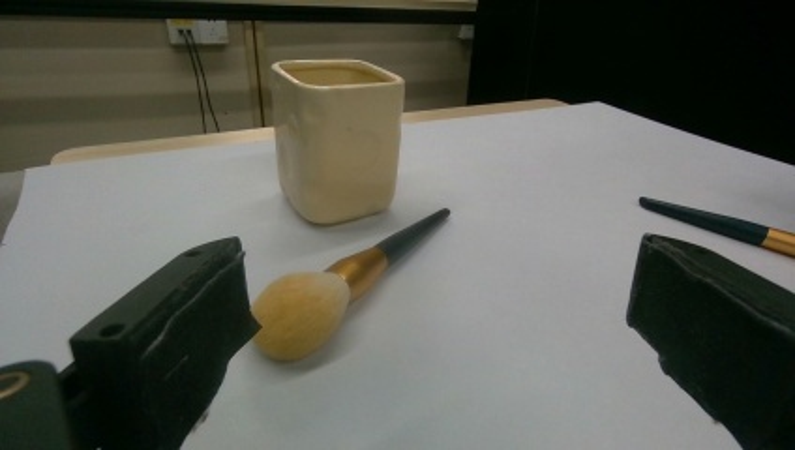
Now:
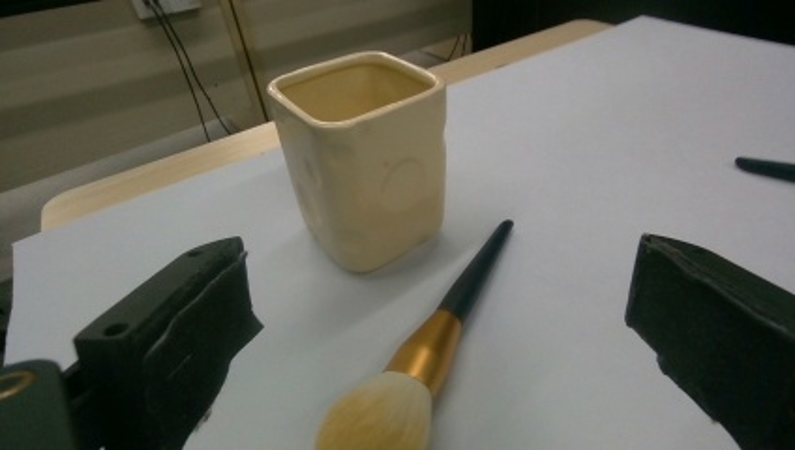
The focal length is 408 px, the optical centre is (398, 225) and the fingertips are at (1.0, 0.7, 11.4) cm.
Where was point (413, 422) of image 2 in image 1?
[331, 295]
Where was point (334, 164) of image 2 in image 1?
[310, 118]
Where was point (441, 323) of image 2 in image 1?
[372, 253]
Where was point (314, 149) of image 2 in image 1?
[296, 106]
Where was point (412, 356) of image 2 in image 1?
[343, 265]
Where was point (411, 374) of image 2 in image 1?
[340, 275]
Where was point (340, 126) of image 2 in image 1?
[319, 89]
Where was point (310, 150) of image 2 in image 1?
[294, 109]
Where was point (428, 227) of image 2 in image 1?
[379, 201]
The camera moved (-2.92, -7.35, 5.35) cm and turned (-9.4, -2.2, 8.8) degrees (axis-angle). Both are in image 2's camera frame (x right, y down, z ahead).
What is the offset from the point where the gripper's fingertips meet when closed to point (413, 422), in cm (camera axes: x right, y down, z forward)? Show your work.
In image 1: (331, 295)
Lens distortion: small
Without the rotation = (331, 295) rotated by (9.4, 2.2, -8.8) degrees = (354, 235)
Parallax in y = 235 - 422 = -187 px
Pixels from centre = 235 - 225 = 10 px
Depth = (focal length * move down - pixels from centre * move ahead) / parallax = (408 * (-7.35) - 10 * 5.35) / (-187) = (-2998.8 - 53.5) / (-187) = -3052.3 / (-187) = 16.3 cm
Right of the camera = (x - centre x) * depth / focal length = (413 - 398) * 16.3 / 408 = 0.6 cm
Down from the camera = (y - centre y) * depth / focal length = (422 - 225) * 16.3 / 408 = 7.9 cm
Offset = (right, down, depth) - fingertips = (0.6, 7.9, 16.3) - (1.0, 0.7, 11.4) = (-0.4, 7.2, 4.9) cm
Is that point where the fingertips would close? no
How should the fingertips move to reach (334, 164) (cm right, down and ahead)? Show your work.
In image 1: (310, 118)
Lens distortion: small
Without the rotation = (310, 118) rotated by (9.4, 2.2, -8.8) degrees = (300, 59)
Parallax in y = 59 - 164 = -105 px
Pixels from centre = 59 - 225 = -166 px
Depth = (focal length * move down - pixels from centre * move ahead) / parallax = (408 * (-7.35) - (-166) * 5.35) / (-105) = (-2998.8 - (-888.1)) / (-105) = -2110.7 / (-105) = 20.1 cm
Right of the camera = (x - centre x) * depth / focal length = (334 - 398) * 20.1 / 408 = -3.2 cm
Down from the camera = (y - centre y) * depth / focal length = (164 - 225) * 20.1 / 408 = -3.0 cm
Offset = (right, down, depth) - fingertips = (-3.2, -3.0, 20.1) - (1.0, 0.7, 11.4) = (-4.2, -3.7, 8.7) cm
Is that point where the fingertips would close? no
